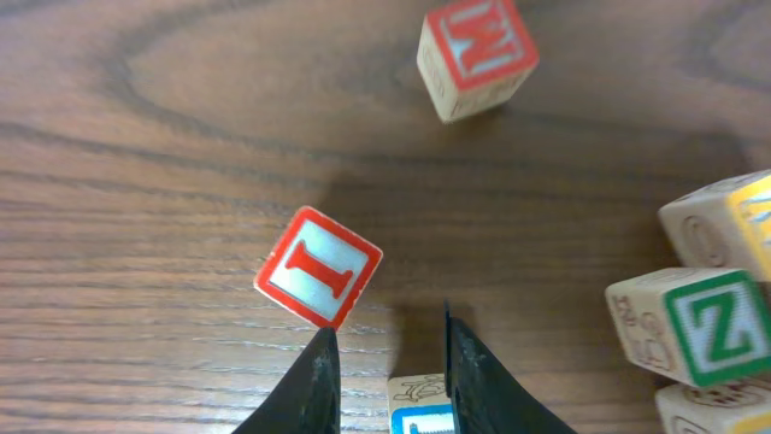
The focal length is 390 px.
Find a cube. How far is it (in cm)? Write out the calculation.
Pixel: (477, 53)
Edges: (422, 74), (526, 33)
Size in pixels = sqrt((526 - 422)^2 + (74 - 33)^2) = 112 px
Real size ≈ 3.9 cm
Depth = focal length * real size / size in pixels = 390 * 3.9 / 112 = 13.6 cm
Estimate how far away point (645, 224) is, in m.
0.152
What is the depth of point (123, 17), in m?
0.159
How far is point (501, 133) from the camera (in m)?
0.156
